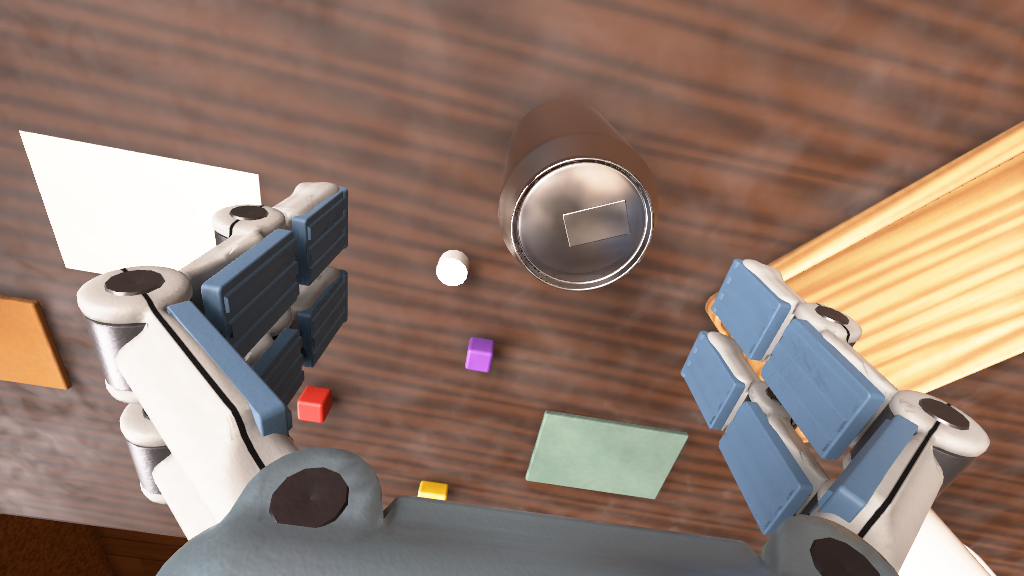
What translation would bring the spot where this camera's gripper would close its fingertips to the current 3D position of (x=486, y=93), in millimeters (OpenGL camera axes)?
(-22, 117, -120)

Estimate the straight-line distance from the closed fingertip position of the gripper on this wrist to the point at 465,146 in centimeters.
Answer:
16.7

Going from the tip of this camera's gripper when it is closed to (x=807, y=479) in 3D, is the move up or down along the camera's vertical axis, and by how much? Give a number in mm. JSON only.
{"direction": "down", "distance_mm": 44}

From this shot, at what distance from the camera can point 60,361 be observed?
37.8 cm

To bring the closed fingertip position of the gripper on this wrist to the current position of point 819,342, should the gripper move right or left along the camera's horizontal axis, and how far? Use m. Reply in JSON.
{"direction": "right", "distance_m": 0.064}

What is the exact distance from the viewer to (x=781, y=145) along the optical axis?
0.916 ft

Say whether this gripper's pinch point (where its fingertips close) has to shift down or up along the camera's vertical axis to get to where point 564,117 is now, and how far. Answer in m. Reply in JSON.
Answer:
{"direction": "up", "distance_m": 0.077}

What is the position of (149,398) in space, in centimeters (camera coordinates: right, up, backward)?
(-5.2, -1.6, -6.5)

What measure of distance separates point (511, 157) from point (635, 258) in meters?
0.072

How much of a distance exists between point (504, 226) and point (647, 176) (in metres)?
0.059

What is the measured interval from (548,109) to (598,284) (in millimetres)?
104

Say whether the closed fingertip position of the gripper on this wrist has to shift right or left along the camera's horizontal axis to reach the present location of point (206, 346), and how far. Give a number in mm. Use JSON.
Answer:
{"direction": "left", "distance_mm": 52}

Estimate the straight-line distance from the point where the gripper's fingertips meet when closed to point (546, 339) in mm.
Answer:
212

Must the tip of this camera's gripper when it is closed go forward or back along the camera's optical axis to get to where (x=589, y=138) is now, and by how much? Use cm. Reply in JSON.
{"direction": "forward", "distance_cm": 1.9}

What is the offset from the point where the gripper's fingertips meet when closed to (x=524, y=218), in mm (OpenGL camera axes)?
(-2, 27, -25)

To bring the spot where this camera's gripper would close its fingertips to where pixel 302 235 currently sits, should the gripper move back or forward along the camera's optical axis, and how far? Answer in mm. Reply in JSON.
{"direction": "back", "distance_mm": 38}

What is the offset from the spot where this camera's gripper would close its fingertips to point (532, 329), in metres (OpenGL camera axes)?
(0.010, -0.032, -0.203)

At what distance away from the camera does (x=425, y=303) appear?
1.125 ft

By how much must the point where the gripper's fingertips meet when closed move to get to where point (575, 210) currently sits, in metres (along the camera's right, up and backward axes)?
(0.018, 0.030, -0.023)

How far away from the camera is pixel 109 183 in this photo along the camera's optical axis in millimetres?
302
